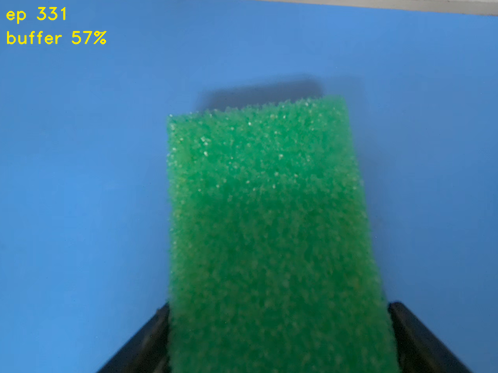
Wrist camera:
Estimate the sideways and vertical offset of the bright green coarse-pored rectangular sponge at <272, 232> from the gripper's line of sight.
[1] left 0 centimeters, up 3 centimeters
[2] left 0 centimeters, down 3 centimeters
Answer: 1
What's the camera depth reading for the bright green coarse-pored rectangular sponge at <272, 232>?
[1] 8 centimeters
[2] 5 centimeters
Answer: 1
